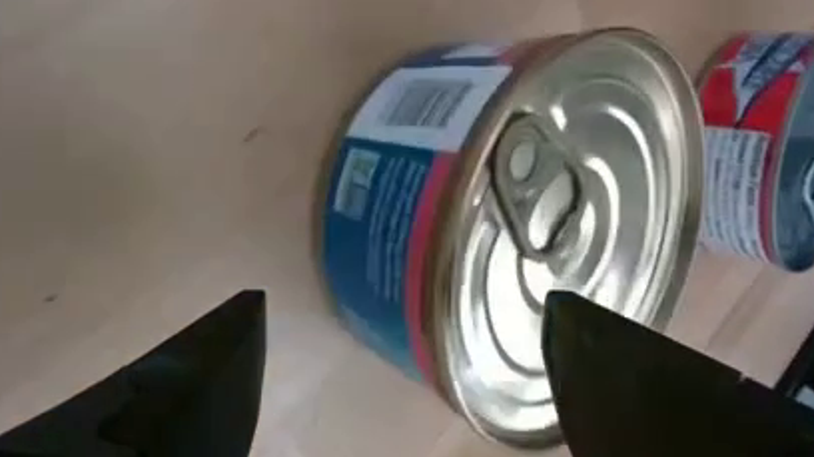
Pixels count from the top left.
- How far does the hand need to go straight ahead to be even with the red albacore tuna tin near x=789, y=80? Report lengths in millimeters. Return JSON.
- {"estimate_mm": 112}
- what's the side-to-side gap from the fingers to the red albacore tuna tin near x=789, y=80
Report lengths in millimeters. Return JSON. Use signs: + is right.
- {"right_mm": 139}
